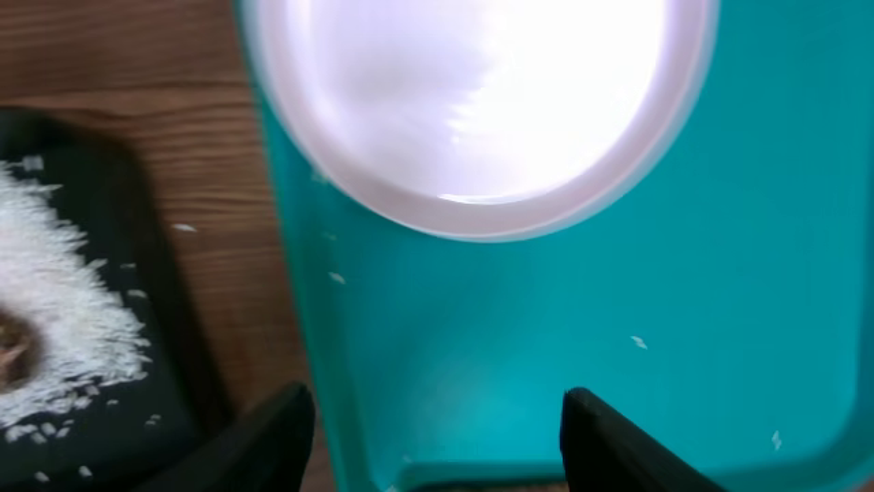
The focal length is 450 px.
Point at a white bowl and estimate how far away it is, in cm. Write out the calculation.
Position in the image: (484, 111)
Edge pixels: (282, 120), (683, 120)
Apparent span = 683 - 282 = 401 px
True span ≈ 18.4 cm
Depth = focal length * true span / apparent span = 450 * 18.4 / 401 = 20.6 cm
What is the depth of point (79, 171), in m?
0.199
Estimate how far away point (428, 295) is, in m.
0.221
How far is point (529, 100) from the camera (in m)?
0.202
